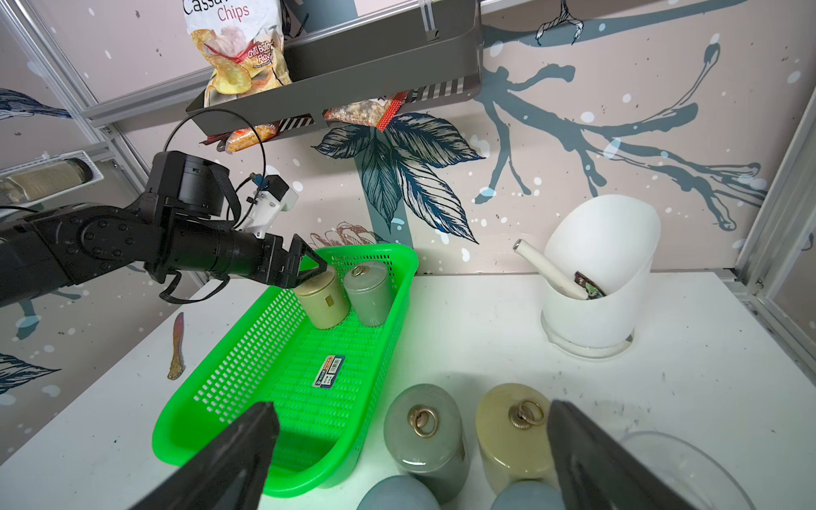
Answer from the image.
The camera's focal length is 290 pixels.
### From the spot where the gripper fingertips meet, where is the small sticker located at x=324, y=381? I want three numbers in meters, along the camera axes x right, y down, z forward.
(-0.133, 0.138, 0.352)

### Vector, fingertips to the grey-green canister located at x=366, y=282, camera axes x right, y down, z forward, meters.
(-0.071, -0.004, 0.382)

